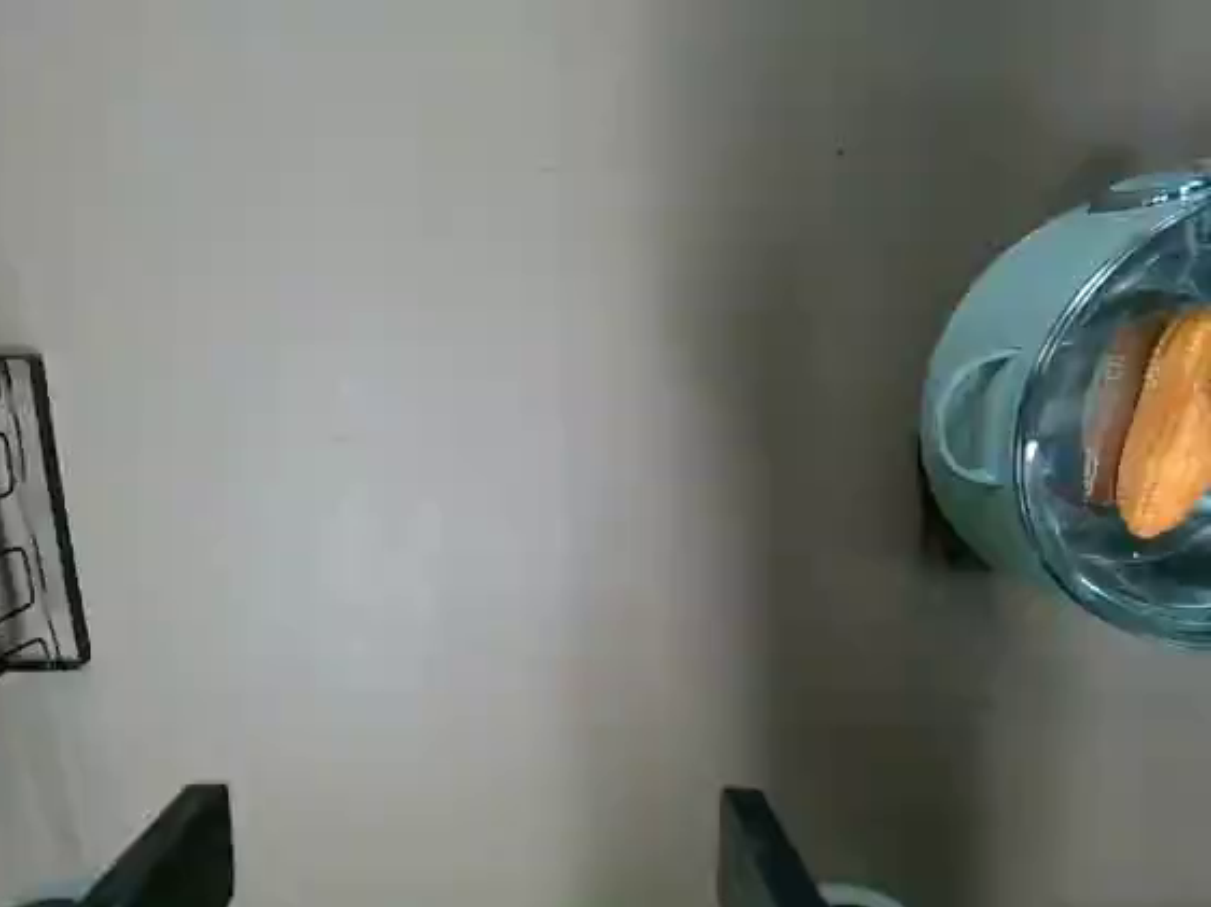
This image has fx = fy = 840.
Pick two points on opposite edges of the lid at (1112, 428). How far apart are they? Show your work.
Actual size ≈ 18.3 cm
Edges: (1112, 268), (1112, 621)
Size in pixels = 621 - 268 = 353 px
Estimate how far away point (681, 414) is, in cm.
56.1
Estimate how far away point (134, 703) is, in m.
0.629
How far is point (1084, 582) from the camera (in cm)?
44.5
